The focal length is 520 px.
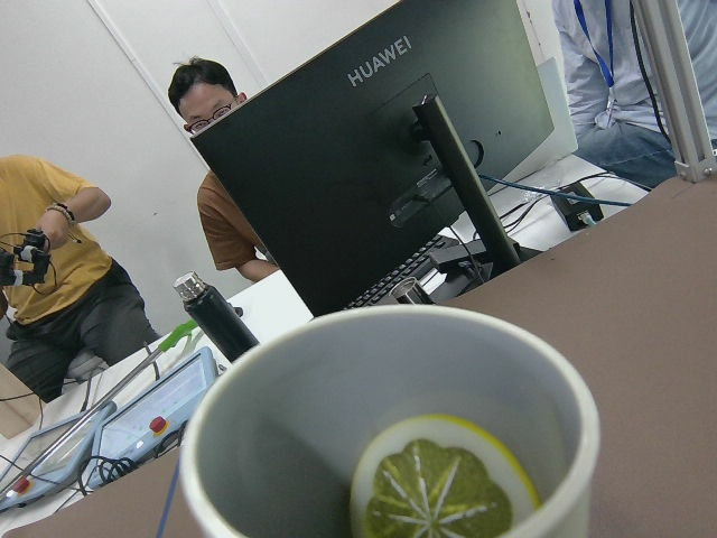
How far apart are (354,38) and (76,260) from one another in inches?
58.23

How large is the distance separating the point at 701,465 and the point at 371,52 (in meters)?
0.585

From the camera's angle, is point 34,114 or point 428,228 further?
point 34,114

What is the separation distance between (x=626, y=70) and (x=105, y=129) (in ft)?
6.726

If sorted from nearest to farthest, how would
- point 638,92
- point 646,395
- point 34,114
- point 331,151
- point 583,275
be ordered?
point 646,395 < point 583,275 < point 331,151 < point 638,92 < point 34,114

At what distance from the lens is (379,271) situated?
0.781m

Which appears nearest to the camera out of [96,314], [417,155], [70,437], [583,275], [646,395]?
[646,395]

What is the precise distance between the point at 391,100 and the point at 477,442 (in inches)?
25.74

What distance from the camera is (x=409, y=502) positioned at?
12.9 cm

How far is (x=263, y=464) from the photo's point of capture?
131 millimetres

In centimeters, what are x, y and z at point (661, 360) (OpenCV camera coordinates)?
(27.2, 8.4, 46.3)

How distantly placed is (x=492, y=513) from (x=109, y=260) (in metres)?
1.989

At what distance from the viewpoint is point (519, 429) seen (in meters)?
0.122

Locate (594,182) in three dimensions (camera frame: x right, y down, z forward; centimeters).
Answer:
(43.2, -15.6, 94.8)

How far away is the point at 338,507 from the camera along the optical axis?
5.77 inches

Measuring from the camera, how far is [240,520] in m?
0.121

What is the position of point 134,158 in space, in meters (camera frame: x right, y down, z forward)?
(-1.021, -0.494, 2.356)

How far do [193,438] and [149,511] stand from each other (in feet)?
2.181

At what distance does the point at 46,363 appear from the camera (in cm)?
175.3

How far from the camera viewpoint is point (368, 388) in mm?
143

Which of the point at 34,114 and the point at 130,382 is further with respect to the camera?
the point at 34,114

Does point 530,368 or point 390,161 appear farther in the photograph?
point 390,161

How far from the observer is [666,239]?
22.94 inches
